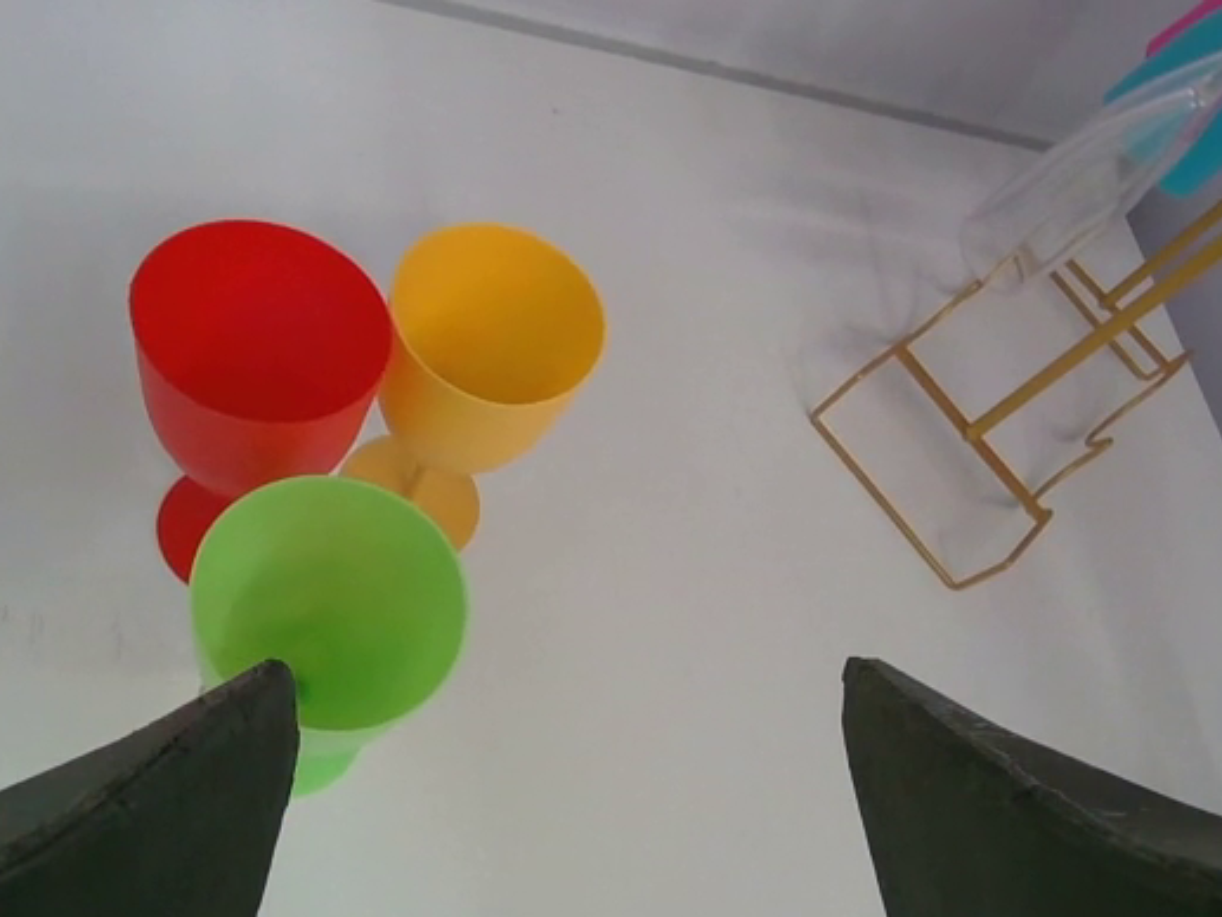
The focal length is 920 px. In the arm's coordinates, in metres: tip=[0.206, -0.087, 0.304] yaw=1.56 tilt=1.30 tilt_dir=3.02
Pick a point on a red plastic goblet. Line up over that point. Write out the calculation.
Red plastic goblet: at (261, 329)
Going straight down, the gripper lands at: (335, 859)
Error right in the picture ≈ -0.061 m
Error up in the picture ≈ 0.178 m
Picture right, in the arm's axes = (cos(yaw), sin(yaw)) = (cos(1.56), sin(1.56)) = (0.011, 1.000)
Picture up, in the arm's axes = (-sin(yaw), cos(yaw)) = (-1.000, 0.011)
Move = error right × picture right + error up × picture up = -0.061 × (0.011, 1.000) + 0.178 × (-1.000, 0.011) = (-0.179, -0.059) m
New position = tip + move = (0.206, -0.087) + (-0.179, -0.059) = (0.027, -0.146) m
Distance to move = √((-0.179)² + (-0.059)²) = 0.188 m
Lined up to begin with (within 0.02 m)? 0.188 ≥ 0.02, so no
